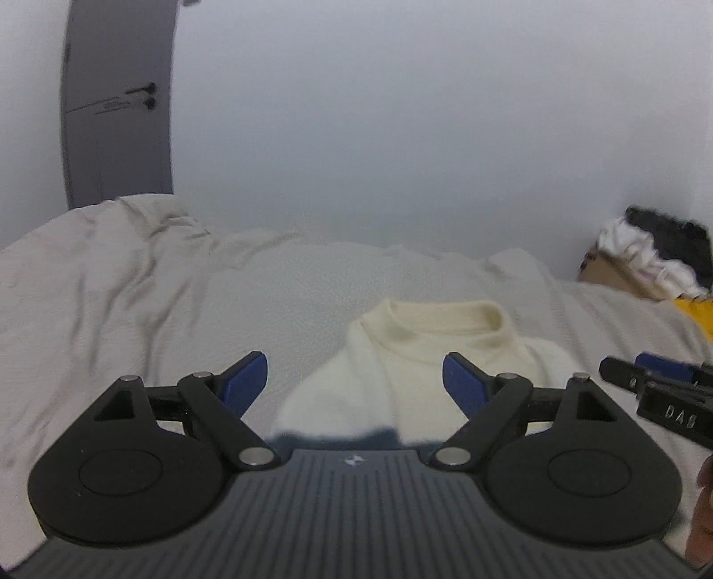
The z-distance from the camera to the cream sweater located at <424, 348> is 39 cm.
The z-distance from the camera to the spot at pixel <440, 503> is 5 cm.
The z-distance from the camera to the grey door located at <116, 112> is 119 cm.
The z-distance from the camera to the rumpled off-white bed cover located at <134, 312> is 39 cm.
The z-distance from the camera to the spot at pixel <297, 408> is 29 cm.
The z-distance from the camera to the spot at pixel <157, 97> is 114 cm.
